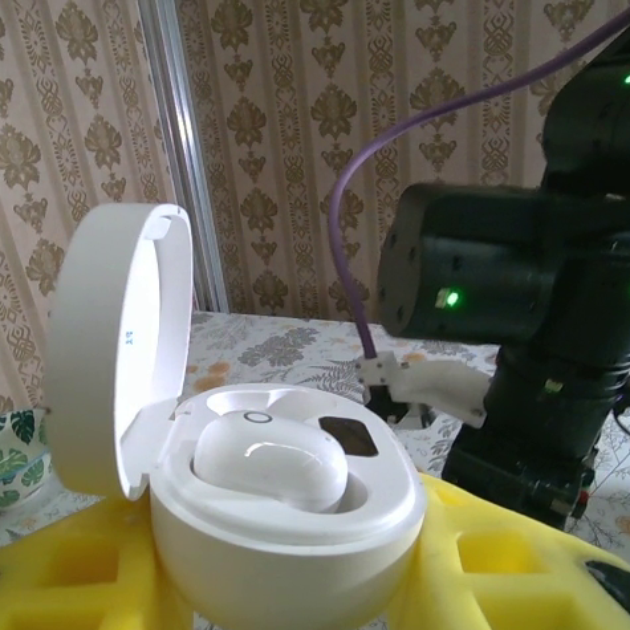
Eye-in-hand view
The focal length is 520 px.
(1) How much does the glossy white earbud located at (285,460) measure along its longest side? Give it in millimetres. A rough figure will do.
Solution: 25mm
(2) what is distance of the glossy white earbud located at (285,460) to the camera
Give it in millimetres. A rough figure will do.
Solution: 81mm
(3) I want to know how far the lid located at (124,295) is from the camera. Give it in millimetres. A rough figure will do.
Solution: 76mm
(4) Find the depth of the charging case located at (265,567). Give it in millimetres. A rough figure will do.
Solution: 68mm
